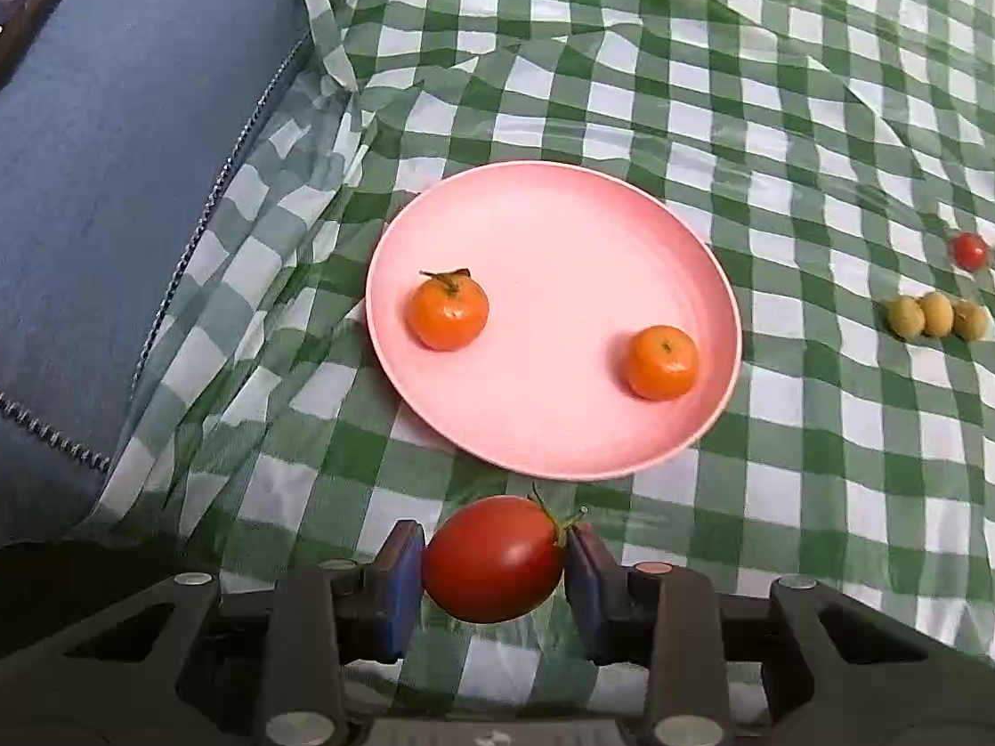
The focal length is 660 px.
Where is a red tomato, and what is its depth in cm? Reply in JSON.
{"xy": [493, 563], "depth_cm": 12.9}
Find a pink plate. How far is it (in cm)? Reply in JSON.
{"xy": [577, 257], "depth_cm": 37.3}
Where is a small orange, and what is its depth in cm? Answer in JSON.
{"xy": [660, 358], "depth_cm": 32.0}
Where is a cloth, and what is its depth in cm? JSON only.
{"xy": [853, 25], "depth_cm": 49.1}
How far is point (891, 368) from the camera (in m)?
0.368
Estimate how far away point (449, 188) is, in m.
0.366
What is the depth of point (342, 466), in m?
0.299
